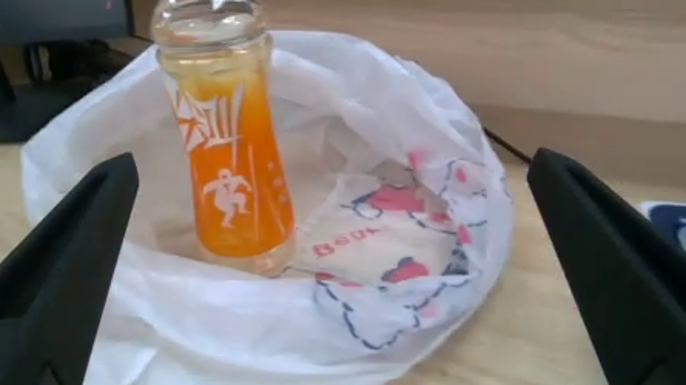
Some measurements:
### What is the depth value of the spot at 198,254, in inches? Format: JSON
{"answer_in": 13.1}

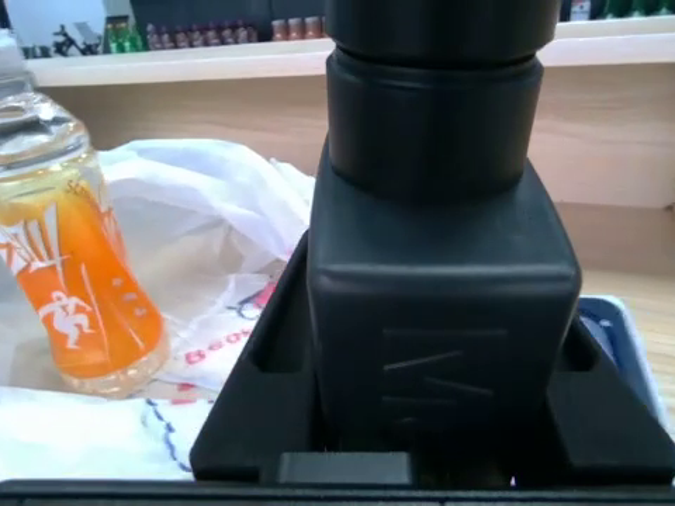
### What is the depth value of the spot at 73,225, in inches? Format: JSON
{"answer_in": 10.6}

